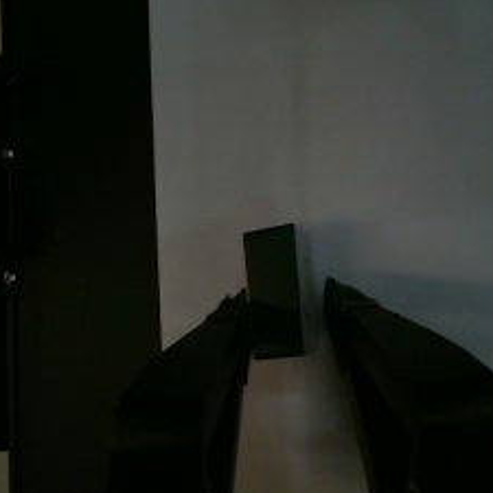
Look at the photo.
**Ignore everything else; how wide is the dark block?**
Around 1.8 cm.

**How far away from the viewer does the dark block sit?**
Around 12.2 cm.

